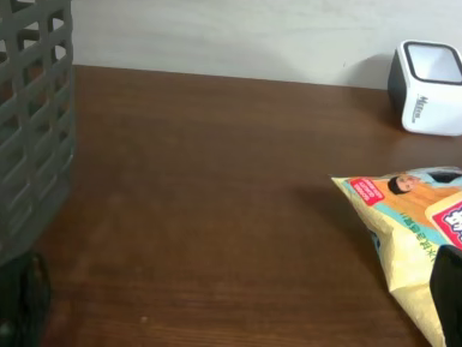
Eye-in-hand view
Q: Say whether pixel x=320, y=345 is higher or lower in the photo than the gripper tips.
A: lower
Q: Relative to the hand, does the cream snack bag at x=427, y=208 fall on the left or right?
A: right
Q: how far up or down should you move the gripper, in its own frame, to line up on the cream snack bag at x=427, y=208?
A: down 11.9 cm
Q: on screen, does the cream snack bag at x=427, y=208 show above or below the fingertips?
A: above
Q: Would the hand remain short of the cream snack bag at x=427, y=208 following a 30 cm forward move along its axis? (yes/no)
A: no
